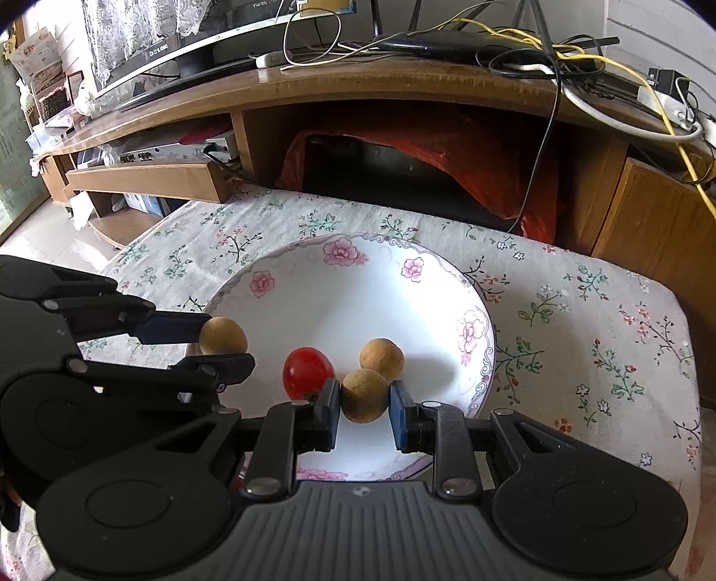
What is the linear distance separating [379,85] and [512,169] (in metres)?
0.209

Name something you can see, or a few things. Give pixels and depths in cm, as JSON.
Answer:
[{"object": "red cherry tomato", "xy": [309, 366], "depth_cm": 17.3}, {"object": "curved wooden TV stand", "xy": [402, 85], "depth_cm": 23.6}, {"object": "small table", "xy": [581, 313], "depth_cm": 21.1}, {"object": "tan longan", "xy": [381, 357], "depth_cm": 17.9}]

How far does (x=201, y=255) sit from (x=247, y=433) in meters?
0.266

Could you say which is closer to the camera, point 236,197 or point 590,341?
point 590,341

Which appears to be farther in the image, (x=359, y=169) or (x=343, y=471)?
(x=359, y=169)

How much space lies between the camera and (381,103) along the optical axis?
0.385 m

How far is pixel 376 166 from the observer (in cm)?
39.0

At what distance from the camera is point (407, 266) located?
231 millimetres

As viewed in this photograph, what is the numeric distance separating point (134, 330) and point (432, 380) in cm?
16.3

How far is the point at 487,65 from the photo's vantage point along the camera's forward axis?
249 millimetres

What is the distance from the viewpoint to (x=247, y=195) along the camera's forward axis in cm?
37.6

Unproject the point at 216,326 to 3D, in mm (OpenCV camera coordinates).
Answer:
(-79, 9, 172)

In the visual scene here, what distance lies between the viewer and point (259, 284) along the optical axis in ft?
0.765

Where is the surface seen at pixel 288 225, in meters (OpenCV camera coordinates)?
(-0.073, -0.087, 0.326)

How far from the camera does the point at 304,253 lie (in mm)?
244

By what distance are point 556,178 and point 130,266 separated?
0.532 metres

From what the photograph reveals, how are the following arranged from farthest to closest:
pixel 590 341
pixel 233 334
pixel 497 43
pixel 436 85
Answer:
pixel 497 43 → pixel 436 85 → pixel 590 341 → pixel 233 334

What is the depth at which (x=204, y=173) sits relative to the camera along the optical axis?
1.121 ft
